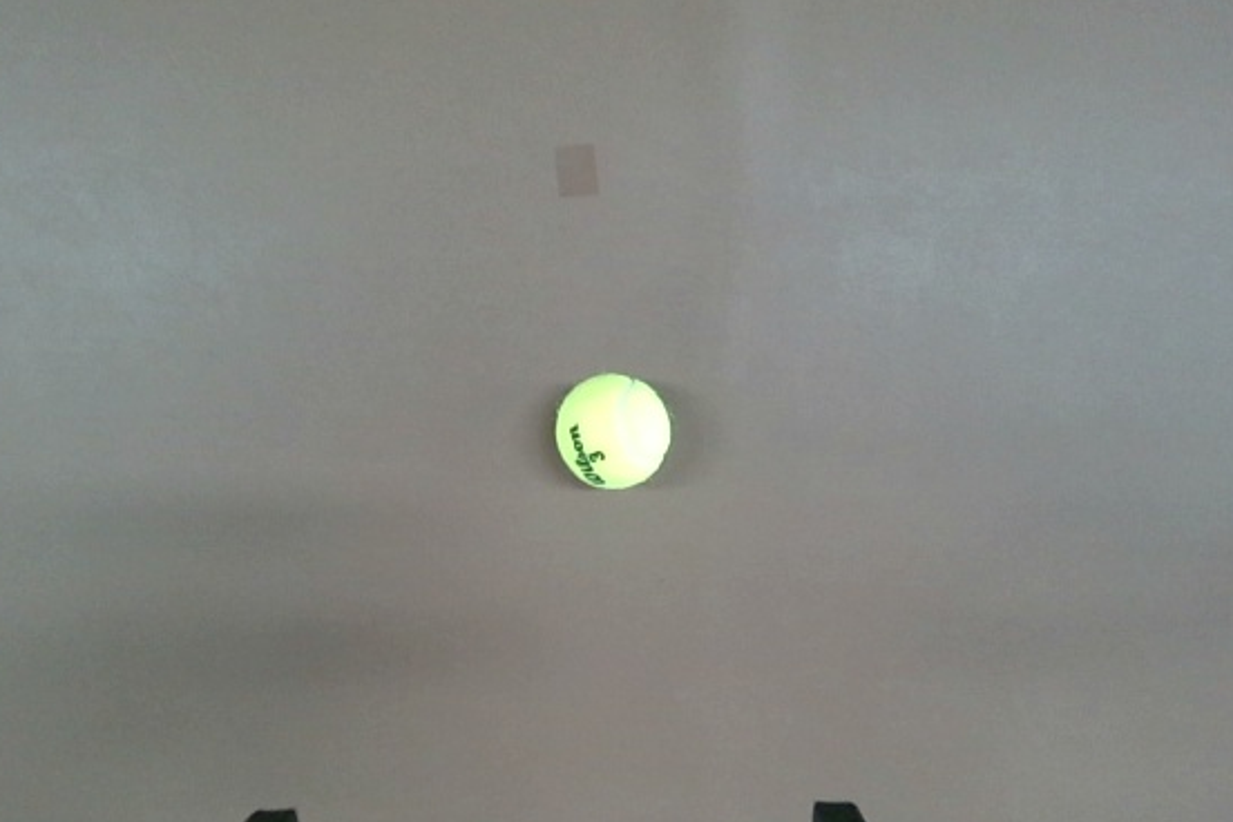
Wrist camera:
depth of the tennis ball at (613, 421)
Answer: 50.8 centimeters
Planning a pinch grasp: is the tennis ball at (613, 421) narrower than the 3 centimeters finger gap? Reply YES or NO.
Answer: NO
